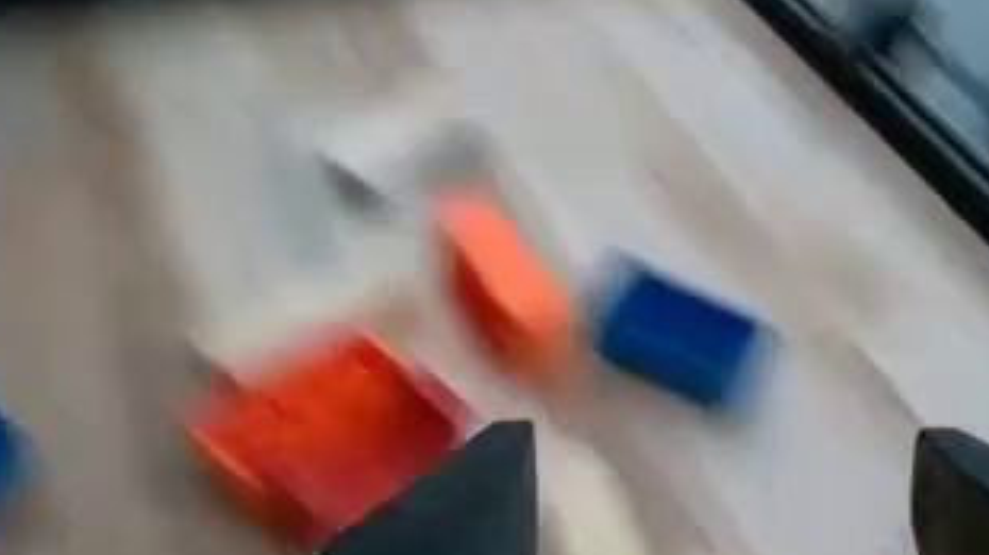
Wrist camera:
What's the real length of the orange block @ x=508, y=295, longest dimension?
74 mm
